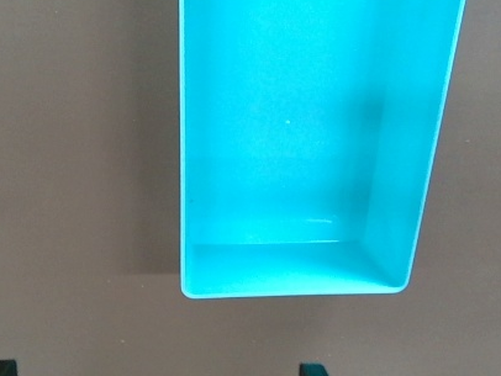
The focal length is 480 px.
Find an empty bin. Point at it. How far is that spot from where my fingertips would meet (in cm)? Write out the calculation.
Where the fingertips would meet: pixel (162, 374), depth: about 16.4 cm
Empty bin: pixel (391, 125), depth: about 51.7 cm
Ahead = object depth - fingertip depth = 51.7 - 16.4 = 35.3 cm
Right of the fingertips: about 22.5 cm
Down from the fingertips: about -14.2 cm
Total distance = sqrt(ahead^2 + right^2 + down^2) = sqrt(35.3^2 + 22.5^2 + (-14.2)^2) = 44.2 cm
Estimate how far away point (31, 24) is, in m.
0.483
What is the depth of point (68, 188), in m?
0.549
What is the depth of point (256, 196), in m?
0.567
